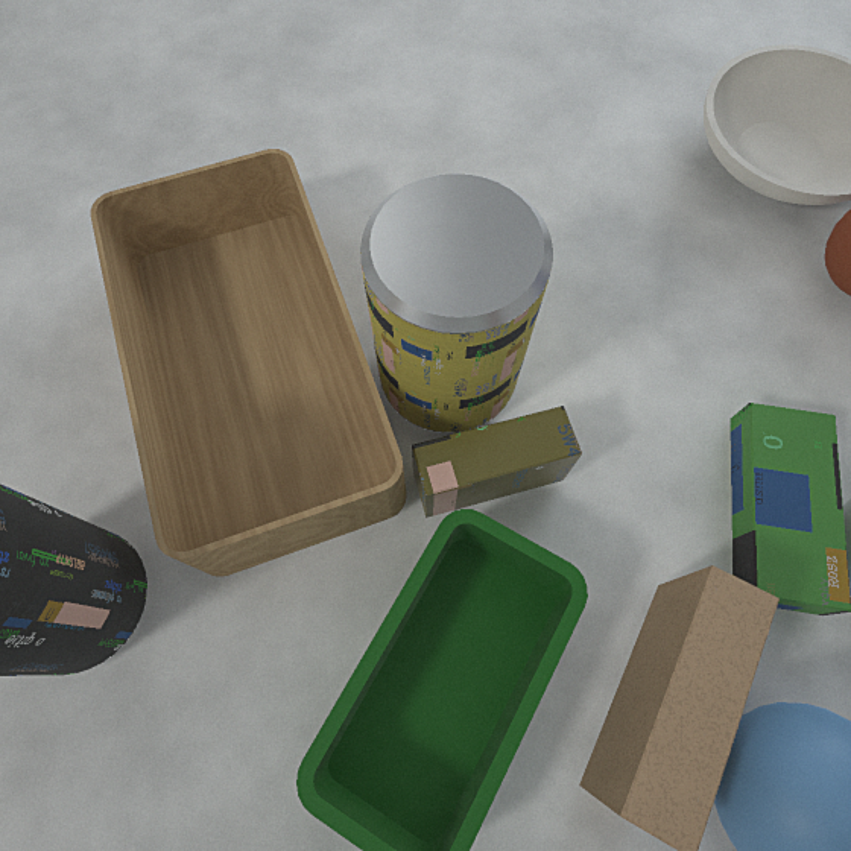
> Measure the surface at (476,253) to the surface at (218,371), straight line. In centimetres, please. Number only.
16.9
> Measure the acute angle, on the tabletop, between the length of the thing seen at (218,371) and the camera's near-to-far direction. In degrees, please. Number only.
19
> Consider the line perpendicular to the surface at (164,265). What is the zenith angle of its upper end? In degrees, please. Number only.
0
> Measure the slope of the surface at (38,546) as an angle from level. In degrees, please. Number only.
90
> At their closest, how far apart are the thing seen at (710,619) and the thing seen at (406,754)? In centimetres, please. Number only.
3.4
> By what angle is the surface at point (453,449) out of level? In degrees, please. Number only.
0
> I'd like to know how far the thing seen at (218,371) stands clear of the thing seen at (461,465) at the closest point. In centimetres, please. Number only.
0.6
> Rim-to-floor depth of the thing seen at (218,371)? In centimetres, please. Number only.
4.8
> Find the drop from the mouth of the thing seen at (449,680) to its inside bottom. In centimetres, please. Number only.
3.7
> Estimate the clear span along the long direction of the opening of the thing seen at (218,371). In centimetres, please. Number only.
19.2
